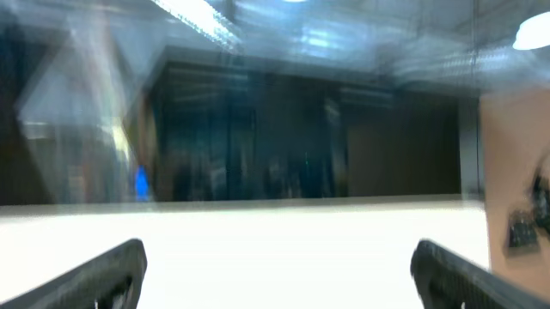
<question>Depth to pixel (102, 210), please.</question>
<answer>Approximately 633mm.</answer>
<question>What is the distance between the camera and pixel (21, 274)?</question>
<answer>Approximately 554mm.</answer>
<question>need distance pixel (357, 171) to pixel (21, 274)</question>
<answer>Approximately 898mm.</answer>
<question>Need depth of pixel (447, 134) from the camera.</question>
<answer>Approximately 1052mm.</answer>
